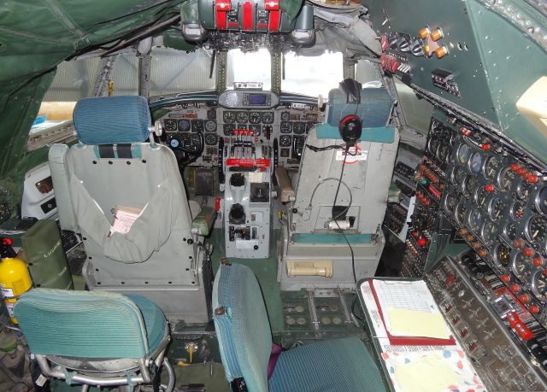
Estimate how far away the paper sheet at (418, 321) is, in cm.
208.2
